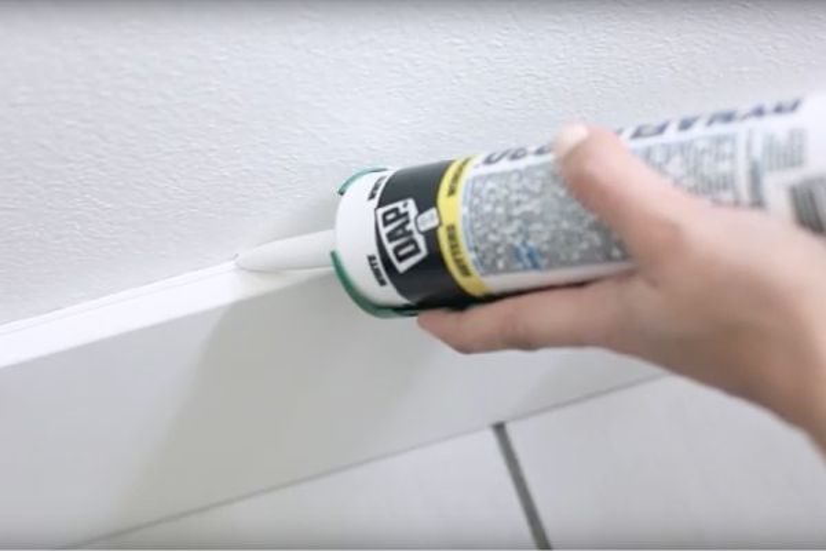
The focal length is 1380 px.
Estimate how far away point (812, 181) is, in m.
0.448
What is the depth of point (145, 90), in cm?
49.8
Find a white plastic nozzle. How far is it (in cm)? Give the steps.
Pixel: (291, 254)
Edge pixels: (236, 263), (335, 244)
Apparent span = √((335 − 236)² + (263 − 244)²) = 101 px
Physical span ≈ 4.2 cm
Distance = focal length × physical span ÷ apparent span = 1380 × 4.2 ÷ 101 = 57.4 cm
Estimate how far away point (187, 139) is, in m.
0.528
